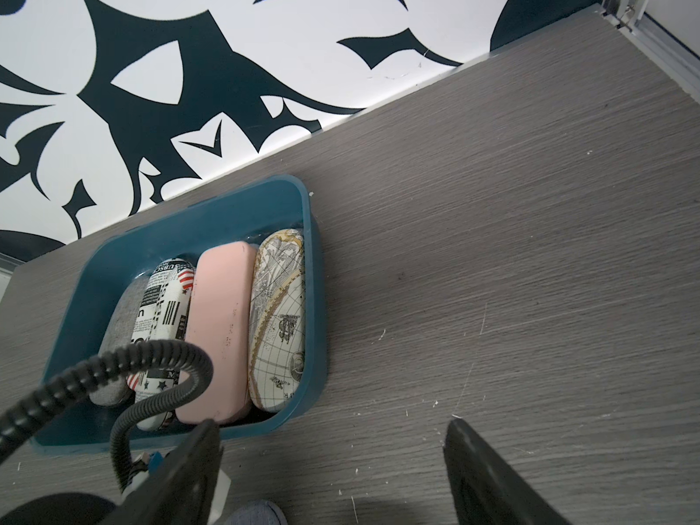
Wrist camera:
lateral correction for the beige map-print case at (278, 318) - 2.1 in to the left
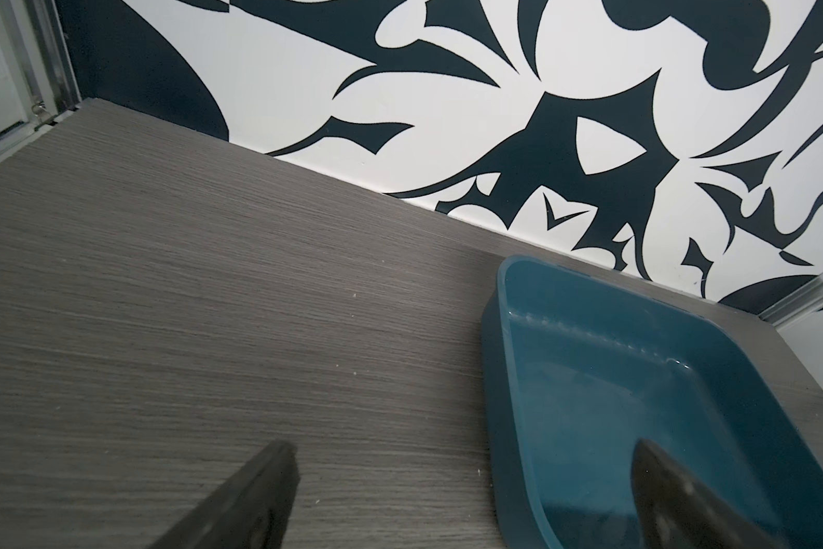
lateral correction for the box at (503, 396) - 1.4 in to the right
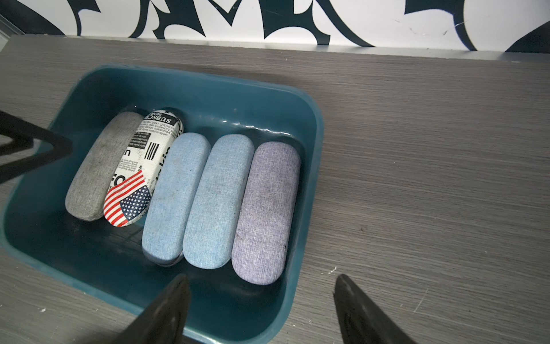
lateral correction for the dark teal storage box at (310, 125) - 2.0 in to the right
